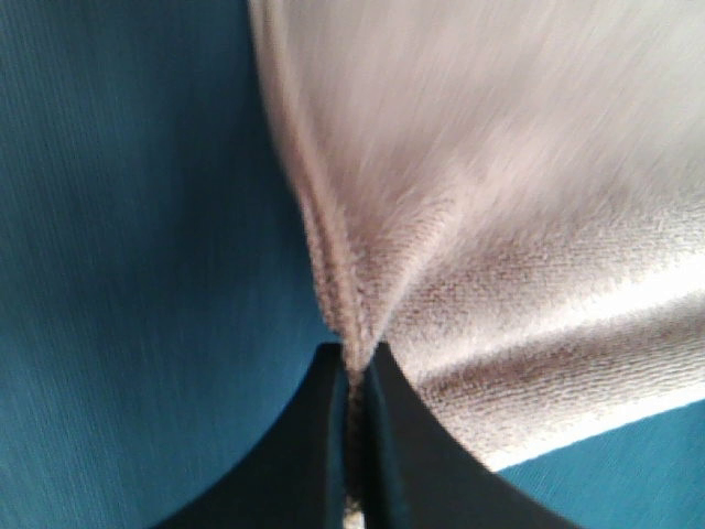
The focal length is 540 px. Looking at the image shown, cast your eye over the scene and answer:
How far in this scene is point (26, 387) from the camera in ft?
0.490

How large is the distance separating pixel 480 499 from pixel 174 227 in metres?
0.112

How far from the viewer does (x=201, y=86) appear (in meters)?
0.143

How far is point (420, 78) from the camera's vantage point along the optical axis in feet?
0.514

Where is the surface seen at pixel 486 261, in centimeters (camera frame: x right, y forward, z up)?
(4.0, 16.0, -0.6)

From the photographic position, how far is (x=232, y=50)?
14.3cm

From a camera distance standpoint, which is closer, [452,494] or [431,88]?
[452,494]

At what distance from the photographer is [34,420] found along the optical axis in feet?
0.498

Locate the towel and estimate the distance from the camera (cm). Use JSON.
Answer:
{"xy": [507, 198], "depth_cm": 16.4}

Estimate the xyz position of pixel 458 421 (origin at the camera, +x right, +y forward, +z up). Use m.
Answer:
(0.030, 0.153, -0.051)

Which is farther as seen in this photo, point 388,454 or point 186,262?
point 186,262

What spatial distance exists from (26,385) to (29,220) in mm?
46

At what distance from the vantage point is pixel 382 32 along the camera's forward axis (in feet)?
0.500

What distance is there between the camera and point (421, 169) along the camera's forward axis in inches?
6.14

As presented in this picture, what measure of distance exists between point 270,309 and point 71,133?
7.1cm

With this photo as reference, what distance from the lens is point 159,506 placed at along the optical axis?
0.169 meters

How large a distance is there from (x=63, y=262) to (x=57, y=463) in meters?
0.059
